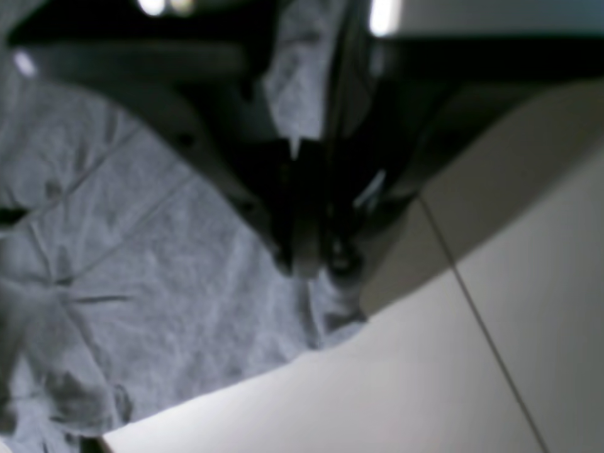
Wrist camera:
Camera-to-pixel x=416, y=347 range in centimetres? 17.1 cm.
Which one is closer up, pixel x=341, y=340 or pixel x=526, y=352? Pixel x=526, y=352.
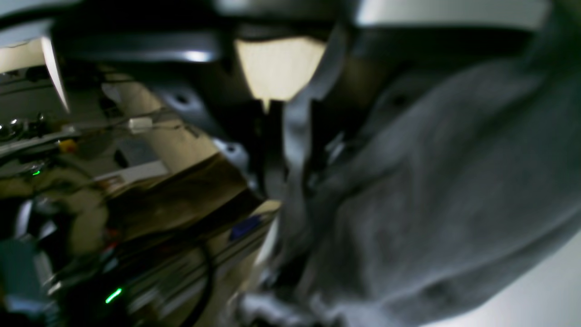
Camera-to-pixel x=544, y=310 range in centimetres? 12.9 cm.
